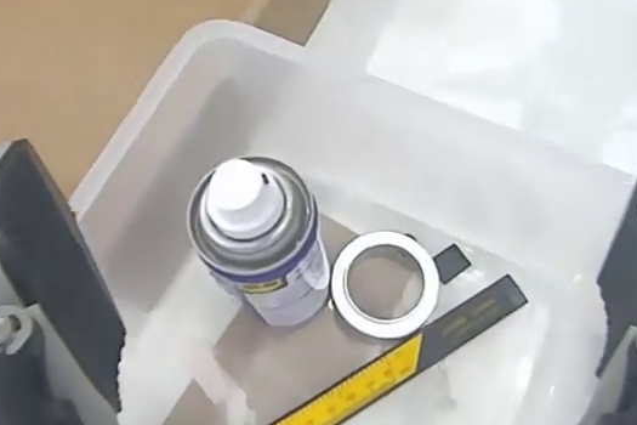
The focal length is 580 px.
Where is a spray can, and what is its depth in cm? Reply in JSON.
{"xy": [256, 243], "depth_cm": 18.7}
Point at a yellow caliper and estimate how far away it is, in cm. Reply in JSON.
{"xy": [351, 390], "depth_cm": 25.1}
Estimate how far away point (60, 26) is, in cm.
35.6
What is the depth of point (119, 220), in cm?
22.0
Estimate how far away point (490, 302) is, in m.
0.270
